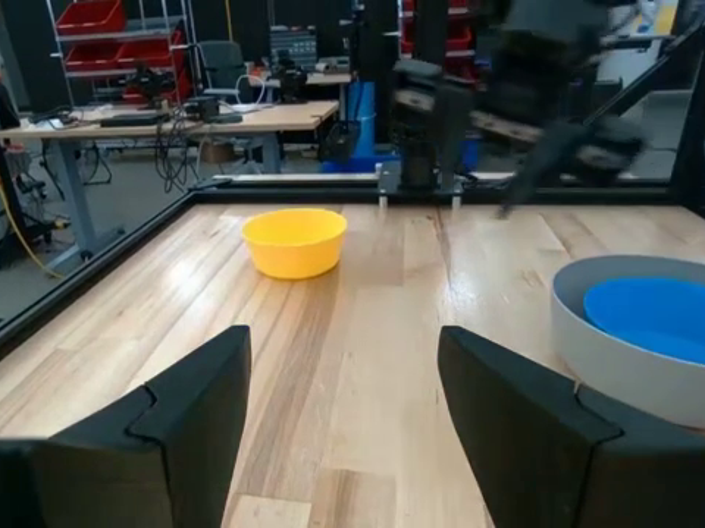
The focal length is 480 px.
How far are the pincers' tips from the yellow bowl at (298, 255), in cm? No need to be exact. 41 cm
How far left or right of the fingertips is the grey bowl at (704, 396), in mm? Right: 222 mm
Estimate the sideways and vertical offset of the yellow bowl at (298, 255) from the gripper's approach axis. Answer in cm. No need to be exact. Left: 2 cm and down: 11 cm
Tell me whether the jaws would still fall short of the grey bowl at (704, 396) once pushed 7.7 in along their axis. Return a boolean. False
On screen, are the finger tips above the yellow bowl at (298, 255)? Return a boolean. False
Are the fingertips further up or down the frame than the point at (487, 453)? Up
